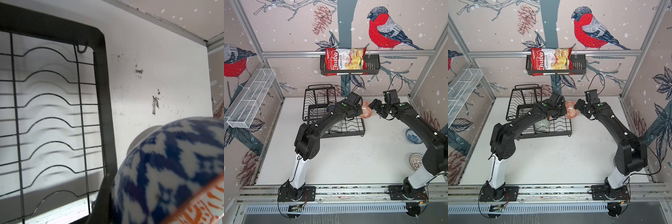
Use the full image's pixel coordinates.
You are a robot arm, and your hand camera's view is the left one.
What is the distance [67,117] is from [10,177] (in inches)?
4.40

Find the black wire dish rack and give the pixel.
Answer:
(101, 81)

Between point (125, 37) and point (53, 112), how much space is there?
0.767 ft

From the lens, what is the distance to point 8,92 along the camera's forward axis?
0.185 metres

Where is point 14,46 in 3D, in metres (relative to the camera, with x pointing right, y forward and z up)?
(-0.140, 0.183, 0.088)

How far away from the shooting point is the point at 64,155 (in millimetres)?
221

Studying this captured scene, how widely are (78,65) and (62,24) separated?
0.065 metres

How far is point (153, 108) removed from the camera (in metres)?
0.328

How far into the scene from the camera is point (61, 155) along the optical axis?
0.218 metres

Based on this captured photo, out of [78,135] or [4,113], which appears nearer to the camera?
[4,113]

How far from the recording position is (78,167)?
23.1cm

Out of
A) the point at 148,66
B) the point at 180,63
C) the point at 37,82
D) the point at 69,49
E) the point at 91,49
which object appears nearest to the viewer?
the point at 37,82

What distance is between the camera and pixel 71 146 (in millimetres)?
227

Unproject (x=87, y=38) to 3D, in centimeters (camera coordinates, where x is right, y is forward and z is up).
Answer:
(-4.1, 20.9, 11.4)

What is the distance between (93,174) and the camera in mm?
243

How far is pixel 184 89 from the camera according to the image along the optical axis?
0.392 meters

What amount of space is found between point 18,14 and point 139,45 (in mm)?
254

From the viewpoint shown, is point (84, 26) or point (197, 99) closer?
point (84, 26)
